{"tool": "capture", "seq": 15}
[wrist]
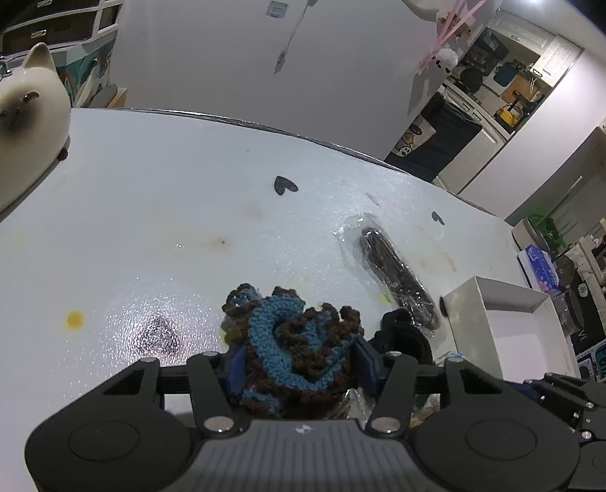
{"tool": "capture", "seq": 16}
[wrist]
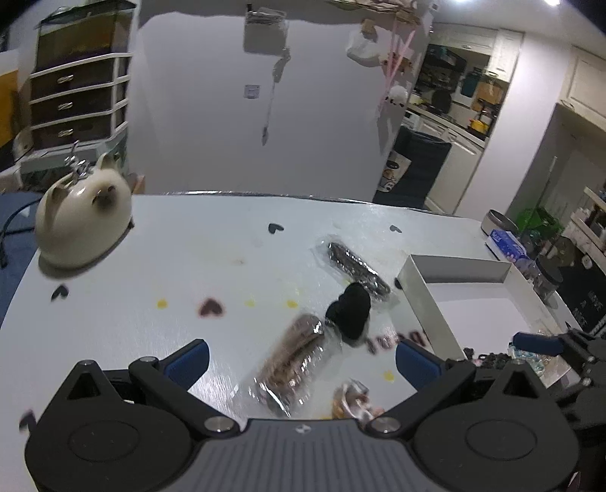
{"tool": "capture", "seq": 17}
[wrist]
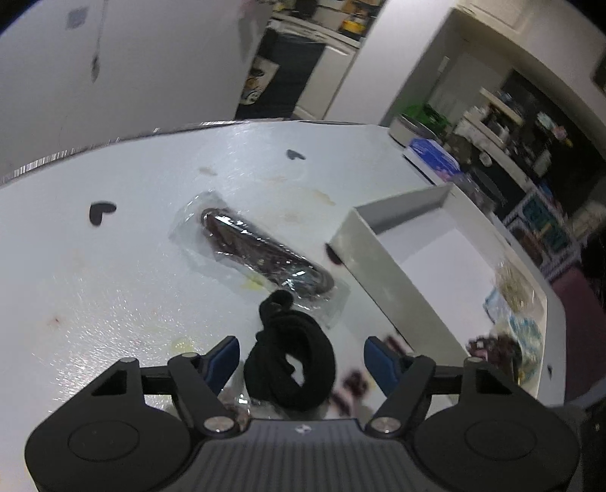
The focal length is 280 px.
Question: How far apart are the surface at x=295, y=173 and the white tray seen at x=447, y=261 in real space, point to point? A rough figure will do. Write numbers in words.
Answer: Twenty-three centimetres.

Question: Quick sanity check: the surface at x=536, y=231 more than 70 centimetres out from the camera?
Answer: Yes.

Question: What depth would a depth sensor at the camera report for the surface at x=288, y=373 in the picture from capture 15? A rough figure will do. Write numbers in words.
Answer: Thirteen centimetres.

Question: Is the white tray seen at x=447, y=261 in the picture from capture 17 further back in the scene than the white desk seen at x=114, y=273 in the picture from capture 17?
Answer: Yes.

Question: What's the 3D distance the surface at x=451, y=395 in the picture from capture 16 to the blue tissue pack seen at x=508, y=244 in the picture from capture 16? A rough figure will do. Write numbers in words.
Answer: Sixty-nine centimetres.

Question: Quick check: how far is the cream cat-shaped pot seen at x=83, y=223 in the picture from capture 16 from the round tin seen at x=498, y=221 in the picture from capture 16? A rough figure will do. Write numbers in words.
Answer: Ninety-one centimetres.

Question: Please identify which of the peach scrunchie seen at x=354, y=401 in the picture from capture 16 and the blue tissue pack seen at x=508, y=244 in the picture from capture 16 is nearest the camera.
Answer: The peach scrunchie.

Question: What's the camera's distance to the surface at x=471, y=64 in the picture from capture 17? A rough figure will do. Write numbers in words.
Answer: One hundred thirty-four centimetres.

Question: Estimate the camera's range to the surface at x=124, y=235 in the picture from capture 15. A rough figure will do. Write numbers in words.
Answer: Eighteen centimetres.

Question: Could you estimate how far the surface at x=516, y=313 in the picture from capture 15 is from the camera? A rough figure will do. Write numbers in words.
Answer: Thirty-seven centimetres.

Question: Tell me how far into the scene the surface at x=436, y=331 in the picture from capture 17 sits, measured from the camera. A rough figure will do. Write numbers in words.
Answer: Twenty-one centimetres.

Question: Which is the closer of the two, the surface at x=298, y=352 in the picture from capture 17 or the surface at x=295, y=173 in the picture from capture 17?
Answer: The surface at x=298, y=352 in the picture from capture 17.

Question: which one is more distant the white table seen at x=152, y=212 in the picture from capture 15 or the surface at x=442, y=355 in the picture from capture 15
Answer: The surface at x=442, y=355 in the picture from capture 15.

